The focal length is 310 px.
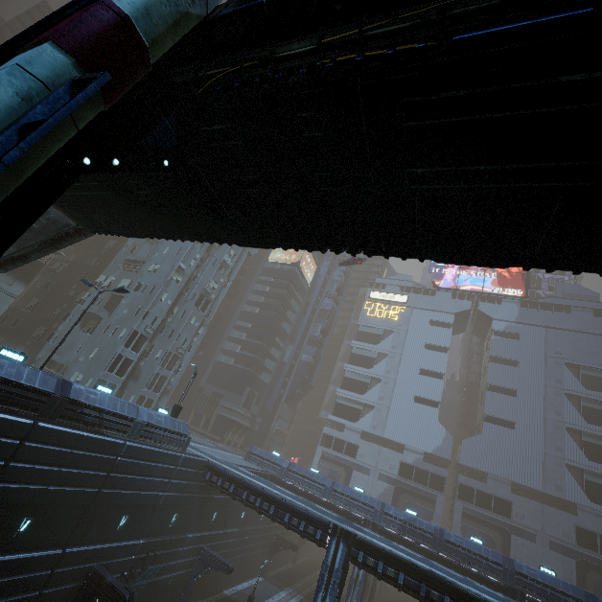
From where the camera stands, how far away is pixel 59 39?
11.7 feet

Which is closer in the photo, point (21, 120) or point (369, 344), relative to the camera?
point (21, 120)

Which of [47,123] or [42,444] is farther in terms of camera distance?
[42,444]

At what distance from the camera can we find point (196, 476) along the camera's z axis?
2680 cm

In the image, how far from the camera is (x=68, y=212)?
12.6m

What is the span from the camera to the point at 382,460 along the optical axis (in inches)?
2306

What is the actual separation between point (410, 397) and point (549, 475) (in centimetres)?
2387

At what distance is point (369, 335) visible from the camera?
2910 inches

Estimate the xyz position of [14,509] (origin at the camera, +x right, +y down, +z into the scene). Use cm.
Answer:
(-1429, 1040, 1539)

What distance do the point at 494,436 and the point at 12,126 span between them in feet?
227

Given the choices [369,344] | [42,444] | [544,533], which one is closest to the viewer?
[42,444]

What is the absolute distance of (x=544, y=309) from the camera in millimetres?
65850

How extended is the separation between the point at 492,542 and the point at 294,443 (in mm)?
44458

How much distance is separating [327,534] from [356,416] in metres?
44.3

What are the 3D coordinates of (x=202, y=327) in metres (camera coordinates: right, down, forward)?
(-14.94, 3.98, 46.68)

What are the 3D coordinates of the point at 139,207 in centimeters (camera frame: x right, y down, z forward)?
(-537, -311, 1021)

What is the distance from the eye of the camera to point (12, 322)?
1586 inches

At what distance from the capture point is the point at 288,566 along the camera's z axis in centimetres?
4872

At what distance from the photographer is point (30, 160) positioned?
3468mm

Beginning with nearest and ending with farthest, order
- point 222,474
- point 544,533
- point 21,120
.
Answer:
point 21,120 < point 222,474 < point 544,533

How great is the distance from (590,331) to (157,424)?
75.8 metres

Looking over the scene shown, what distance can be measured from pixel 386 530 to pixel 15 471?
110 feet

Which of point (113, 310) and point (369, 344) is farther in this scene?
point (369, 344)
